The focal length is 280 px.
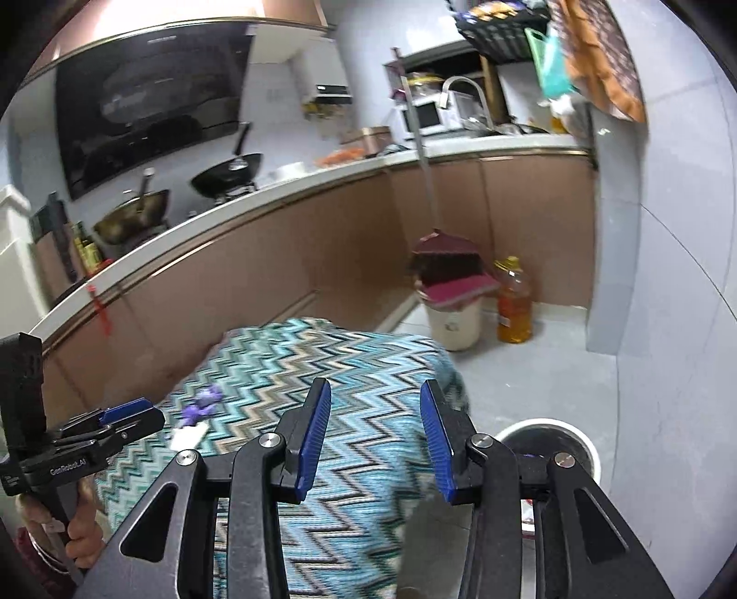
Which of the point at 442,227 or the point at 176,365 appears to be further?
the point at 442,227

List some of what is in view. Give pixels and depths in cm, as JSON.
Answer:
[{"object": "cream pail", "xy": [454, 325], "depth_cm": 107.4}, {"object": "maroon dustpan", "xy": [454, 284], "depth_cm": 102.2}]

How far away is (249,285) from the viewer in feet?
2.578

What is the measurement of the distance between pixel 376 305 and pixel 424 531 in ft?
3.081

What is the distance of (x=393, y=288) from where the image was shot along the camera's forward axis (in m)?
1.366

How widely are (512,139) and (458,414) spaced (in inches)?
43.71

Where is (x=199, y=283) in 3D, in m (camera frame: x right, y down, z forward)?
(-0.472, -0.083, 0.658)

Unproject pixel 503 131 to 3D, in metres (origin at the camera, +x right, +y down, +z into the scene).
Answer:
(0.591, -0.845, 1.017)

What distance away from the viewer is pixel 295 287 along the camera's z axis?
920mm

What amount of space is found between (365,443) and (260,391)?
9.80 inches

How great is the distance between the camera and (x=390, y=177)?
4.048 feet

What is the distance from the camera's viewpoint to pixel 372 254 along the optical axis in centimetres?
121.3

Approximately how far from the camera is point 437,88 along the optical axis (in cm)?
132.6

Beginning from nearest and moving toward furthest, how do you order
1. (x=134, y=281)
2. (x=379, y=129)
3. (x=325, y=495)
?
(x=325, y=495)
(x=134, y=281)
(x=379, y=129)

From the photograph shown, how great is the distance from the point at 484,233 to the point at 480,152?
1.146 ft

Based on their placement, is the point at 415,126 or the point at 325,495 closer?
the point at 325,495

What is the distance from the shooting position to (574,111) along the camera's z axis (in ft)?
1.546

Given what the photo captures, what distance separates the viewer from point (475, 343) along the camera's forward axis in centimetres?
115.3
